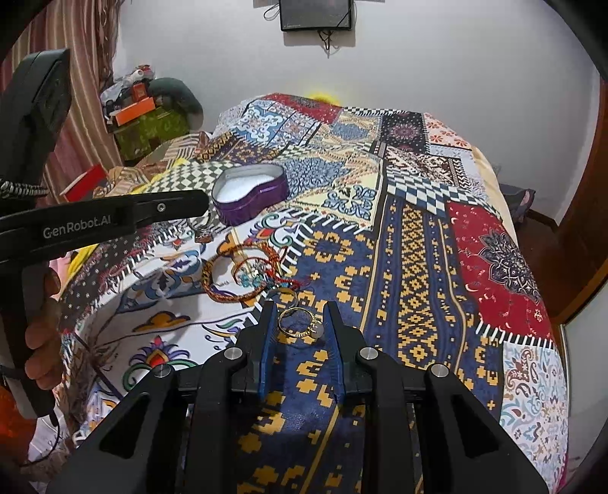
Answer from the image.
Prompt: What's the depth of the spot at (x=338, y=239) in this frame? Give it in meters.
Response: It's 0.206 meters away.

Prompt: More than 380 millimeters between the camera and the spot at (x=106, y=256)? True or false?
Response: False

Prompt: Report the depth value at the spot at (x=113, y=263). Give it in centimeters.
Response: 24.1 centimeters, roughly.

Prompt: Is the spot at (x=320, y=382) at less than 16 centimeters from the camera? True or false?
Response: True

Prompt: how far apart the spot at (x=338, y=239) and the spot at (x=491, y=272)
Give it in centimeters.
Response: 16.7 centimeters

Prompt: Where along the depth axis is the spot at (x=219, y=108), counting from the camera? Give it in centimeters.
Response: Around 142.0 centimeters.

